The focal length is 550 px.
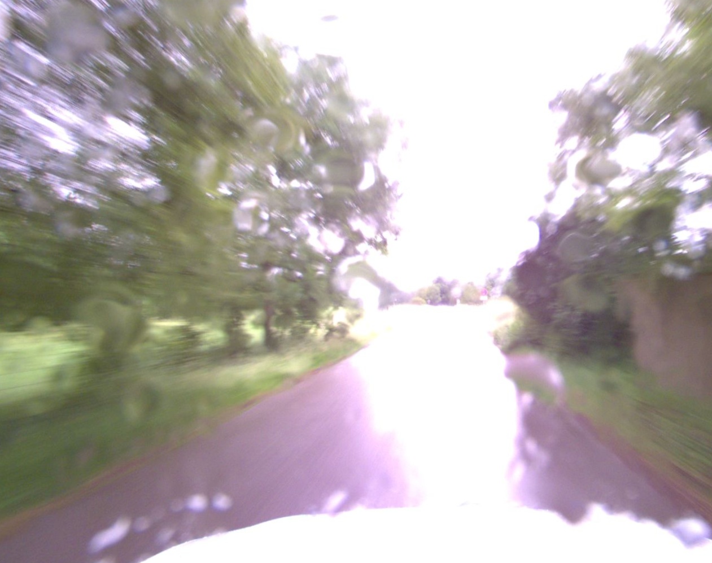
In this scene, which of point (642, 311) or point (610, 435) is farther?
point (642, 311)

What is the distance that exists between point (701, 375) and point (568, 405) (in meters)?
1.99

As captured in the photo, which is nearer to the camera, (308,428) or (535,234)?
(308,428)

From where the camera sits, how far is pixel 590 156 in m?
7.91

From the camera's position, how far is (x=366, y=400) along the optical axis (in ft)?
29.1

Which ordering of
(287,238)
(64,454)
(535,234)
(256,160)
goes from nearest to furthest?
(64,454)
(256,160)
(535,234)
(287,238)

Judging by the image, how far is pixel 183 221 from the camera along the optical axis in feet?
28.4

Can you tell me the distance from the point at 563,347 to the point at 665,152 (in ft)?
16.9

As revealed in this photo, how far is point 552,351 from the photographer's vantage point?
13045 millimetres

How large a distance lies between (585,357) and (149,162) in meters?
8.66

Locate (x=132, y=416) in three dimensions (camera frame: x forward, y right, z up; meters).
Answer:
(6.44, -2.41, -1.48)

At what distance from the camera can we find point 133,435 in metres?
6.50

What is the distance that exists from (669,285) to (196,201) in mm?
7603

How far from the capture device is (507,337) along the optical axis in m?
16.4

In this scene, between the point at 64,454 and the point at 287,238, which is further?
the point at 287,238

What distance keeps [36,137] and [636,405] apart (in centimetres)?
773

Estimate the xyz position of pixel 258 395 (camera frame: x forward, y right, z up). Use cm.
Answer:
(996, -164, -199)

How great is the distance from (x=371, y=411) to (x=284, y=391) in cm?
291

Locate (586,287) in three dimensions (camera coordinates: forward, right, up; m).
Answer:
(10.91, 4.88, -0.12)

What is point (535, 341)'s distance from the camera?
14.8m

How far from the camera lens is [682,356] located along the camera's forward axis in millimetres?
8037

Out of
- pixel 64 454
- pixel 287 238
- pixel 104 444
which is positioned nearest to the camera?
pixel 64 454

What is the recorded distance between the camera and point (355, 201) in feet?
60.7
